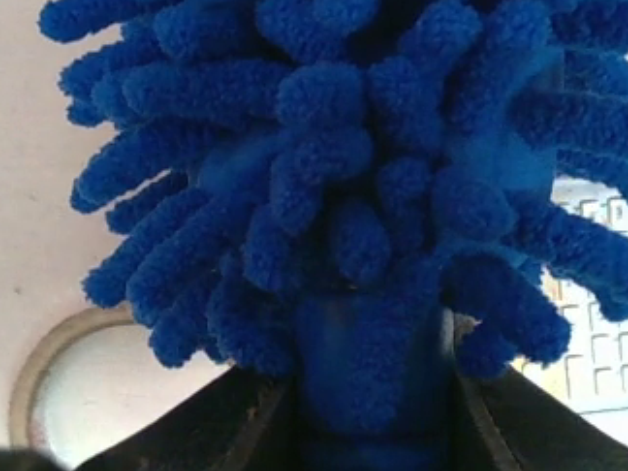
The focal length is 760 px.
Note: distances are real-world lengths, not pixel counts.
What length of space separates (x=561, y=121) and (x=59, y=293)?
0.210 meters

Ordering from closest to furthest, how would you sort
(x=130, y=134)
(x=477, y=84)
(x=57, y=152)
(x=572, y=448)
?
(x=572, y=448), (x=477, y=84), (x=130, y=134), (x=57, y=152)

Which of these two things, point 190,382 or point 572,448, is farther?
point 190,382

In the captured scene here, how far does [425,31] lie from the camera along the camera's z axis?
9.6cm

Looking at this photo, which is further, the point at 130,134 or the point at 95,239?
the point at 95,239

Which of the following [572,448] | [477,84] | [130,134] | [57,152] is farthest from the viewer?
[57,152]

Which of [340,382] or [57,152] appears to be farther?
[57,152]

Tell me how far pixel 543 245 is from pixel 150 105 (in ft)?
0.193

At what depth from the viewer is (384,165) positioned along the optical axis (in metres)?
0.101

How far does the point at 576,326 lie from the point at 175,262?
0.533 ft

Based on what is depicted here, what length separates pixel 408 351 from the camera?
0.104 m

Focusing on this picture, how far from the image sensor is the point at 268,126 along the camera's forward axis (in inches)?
4.33

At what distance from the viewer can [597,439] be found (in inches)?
3.20

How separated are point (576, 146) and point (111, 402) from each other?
0.211 meters

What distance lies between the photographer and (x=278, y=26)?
10.4 cm

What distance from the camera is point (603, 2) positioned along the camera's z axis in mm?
100

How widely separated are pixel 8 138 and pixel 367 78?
19.8 centimetres

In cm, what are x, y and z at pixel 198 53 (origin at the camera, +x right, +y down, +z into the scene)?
(-1.6, -2.6, 10.9)

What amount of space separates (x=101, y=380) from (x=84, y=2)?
173mm

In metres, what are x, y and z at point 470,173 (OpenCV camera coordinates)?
(0.021, -0.008, 0.101)

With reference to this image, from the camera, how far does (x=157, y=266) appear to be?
11.3 cm

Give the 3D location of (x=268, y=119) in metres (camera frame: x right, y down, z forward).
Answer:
(-0.006, -0.017, 0.109)

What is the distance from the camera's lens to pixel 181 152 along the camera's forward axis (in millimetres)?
118
